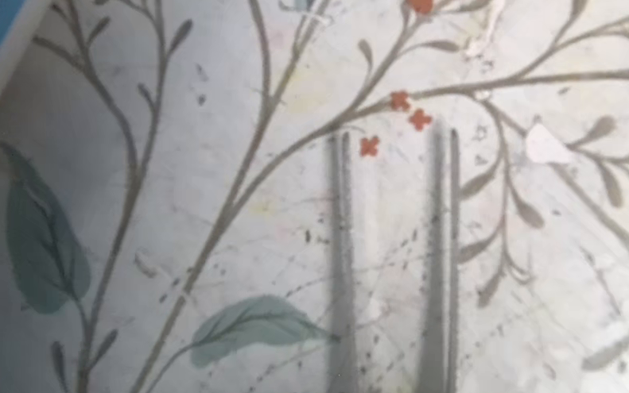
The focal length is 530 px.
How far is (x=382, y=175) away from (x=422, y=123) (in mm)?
12

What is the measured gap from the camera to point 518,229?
0.097m

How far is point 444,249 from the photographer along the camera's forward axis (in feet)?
0.324

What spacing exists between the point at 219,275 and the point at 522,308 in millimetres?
57

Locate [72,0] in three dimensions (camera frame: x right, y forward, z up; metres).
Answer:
(-0.047, 0.113, 0.037)

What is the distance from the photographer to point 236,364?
4.11 inches

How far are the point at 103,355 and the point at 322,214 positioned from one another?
0.049 metres

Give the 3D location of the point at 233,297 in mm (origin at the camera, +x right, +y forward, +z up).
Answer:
(-15, 105, -18)

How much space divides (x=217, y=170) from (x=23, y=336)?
4.8 centimetres

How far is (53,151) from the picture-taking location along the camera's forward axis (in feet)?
0.367

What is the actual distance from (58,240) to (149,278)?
0.064 ft

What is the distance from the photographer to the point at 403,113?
3.98 inches

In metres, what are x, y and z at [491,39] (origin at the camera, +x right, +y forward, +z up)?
(0.034, 0.099, 0.028)

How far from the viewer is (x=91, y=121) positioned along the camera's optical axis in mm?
111

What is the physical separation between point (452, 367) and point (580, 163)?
0.043 meters

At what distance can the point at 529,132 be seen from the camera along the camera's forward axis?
0.097 m

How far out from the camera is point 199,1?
109 mm

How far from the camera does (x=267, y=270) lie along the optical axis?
0.342 feet
